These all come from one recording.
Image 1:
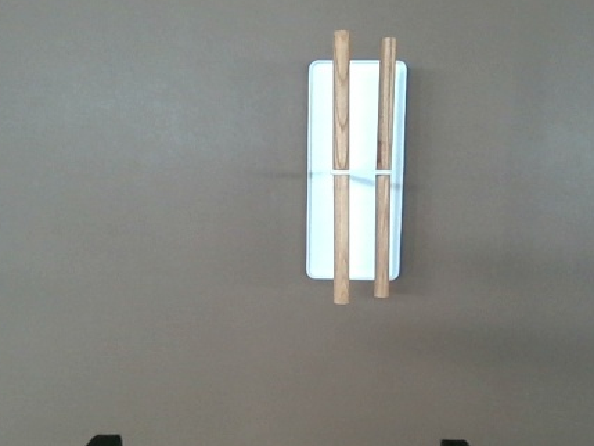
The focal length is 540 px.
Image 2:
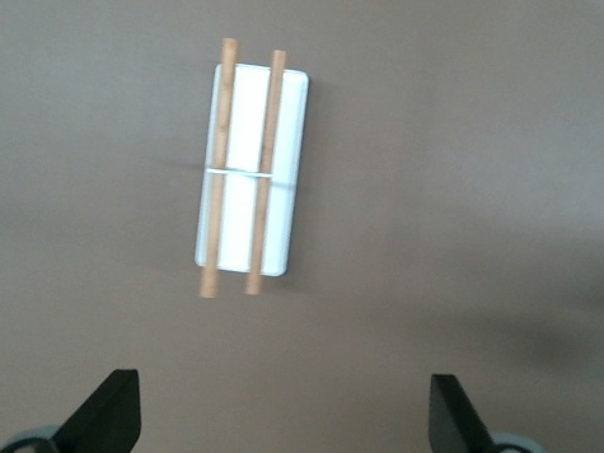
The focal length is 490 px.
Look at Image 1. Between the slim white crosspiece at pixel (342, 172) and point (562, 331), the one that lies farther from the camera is point (562, 331).
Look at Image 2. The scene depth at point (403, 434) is 61.7 cm.
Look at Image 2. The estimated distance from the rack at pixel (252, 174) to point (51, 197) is 27.9 cm.
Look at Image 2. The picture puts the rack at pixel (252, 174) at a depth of 47.4 cm.
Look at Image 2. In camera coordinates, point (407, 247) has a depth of 58.9 cm.
